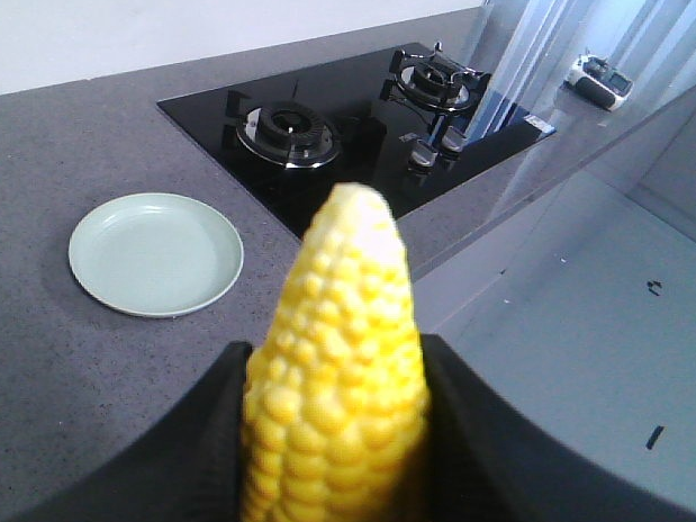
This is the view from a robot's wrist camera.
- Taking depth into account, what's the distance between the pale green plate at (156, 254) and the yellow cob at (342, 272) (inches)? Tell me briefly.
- Approximately 24.6 in.
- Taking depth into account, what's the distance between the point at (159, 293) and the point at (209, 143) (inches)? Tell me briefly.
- Approximately 12.2 in.
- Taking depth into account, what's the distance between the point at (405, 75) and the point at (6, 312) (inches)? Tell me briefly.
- Approximately 34.3 in.
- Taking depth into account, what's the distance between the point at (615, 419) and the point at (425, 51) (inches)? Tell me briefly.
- Approximately 50.5 in.
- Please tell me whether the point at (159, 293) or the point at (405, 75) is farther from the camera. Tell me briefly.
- The point at (405, 75) is more distant.
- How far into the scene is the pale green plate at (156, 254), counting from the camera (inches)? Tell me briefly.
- Maybe 26.6 in.
